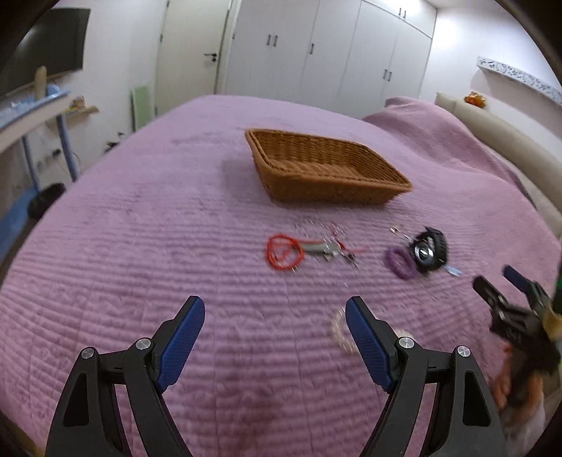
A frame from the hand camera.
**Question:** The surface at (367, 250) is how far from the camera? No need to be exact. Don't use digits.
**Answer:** twenty-seven centimetres

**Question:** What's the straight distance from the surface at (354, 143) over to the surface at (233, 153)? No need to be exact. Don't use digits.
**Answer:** twenty-seven centimetres

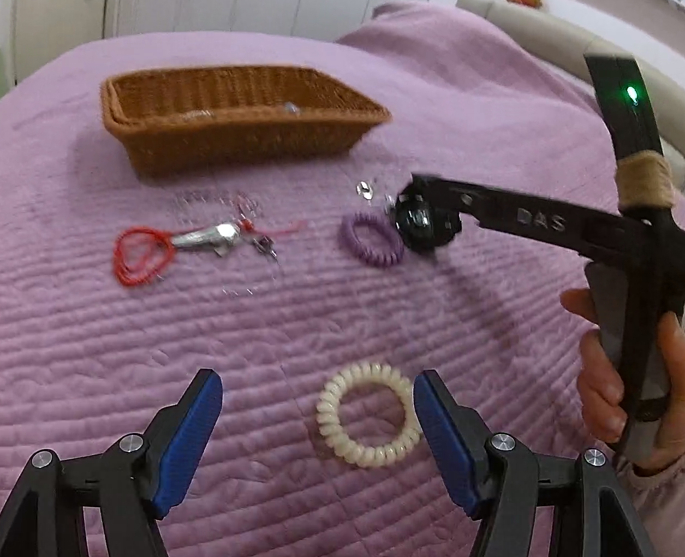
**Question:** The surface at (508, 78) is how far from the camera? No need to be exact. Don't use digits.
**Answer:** ninety-six centimetres

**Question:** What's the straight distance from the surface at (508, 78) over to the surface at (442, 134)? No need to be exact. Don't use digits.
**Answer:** seventy-five centimetres

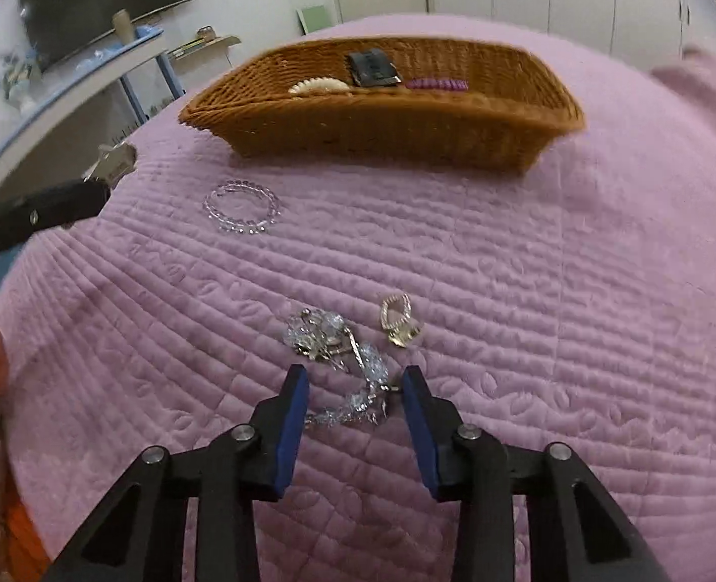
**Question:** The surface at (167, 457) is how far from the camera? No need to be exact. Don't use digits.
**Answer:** six centimetres

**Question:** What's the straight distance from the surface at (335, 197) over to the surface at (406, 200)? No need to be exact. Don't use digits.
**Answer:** four centimetres

